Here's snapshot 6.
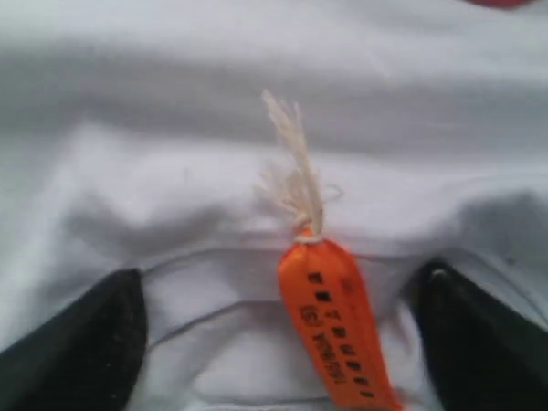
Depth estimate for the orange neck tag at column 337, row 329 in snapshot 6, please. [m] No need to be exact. Somewhere near 0.10m.
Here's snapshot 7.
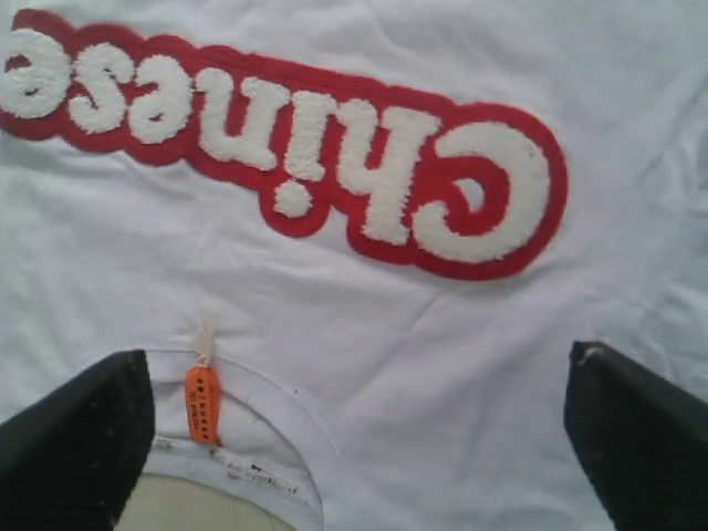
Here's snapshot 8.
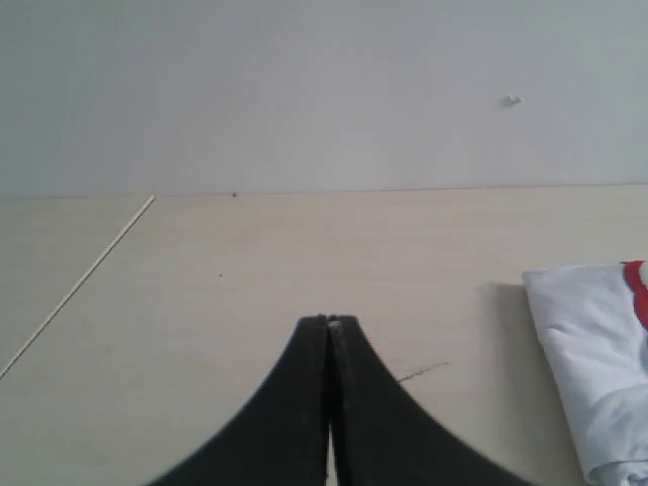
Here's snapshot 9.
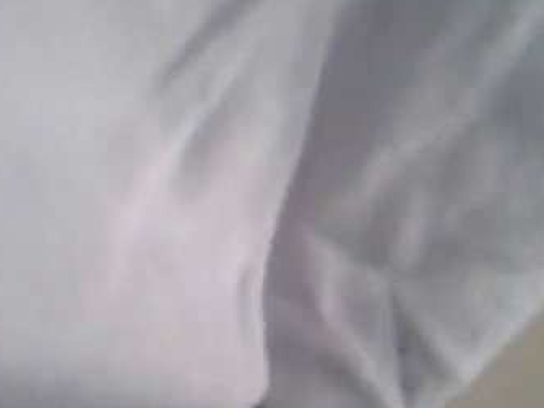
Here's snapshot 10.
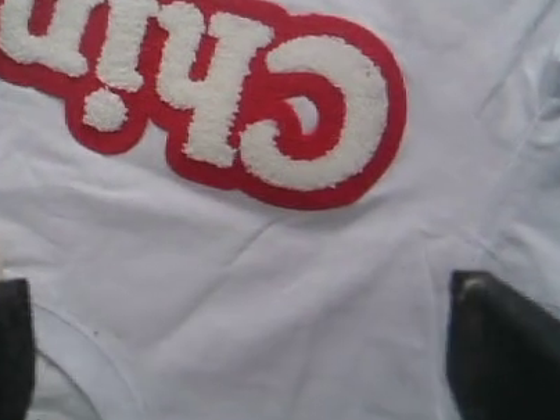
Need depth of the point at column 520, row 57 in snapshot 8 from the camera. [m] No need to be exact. Roughly 0.59m from the viewpoint.
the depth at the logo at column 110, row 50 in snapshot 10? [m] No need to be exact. Roughly 0.30m from the viewpoint.
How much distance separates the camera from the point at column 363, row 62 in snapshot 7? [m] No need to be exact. 0.27m from the camera.
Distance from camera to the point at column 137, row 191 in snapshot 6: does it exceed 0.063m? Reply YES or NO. YES
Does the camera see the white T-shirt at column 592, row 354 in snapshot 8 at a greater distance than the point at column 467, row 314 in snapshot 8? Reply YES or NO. NO
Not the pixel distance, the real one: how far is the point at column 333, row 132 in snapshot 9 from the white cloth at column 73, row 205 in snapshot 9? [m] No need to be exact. Around 0.05m, point to point.
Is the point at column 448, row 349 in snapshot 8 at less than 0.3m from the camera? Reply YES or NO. NO
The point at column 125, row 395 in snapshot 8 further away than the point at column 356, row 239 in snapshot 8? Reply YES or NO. NO
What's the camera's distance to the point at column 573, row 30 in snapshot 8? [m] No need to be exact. 0.57m.
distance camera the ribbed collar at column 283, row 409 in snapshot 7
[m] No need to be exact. 0.30m, roughly.
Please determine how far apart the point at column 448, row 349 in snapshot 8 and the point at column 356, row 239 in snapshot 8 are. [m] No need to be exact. Best guess: 0.20m.
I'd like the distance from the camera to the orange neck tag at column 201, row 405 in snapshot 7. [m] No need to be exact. Estimated at 0.30m.
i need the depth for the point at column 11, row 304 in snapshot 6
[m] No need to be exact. Looks like 0.12m.
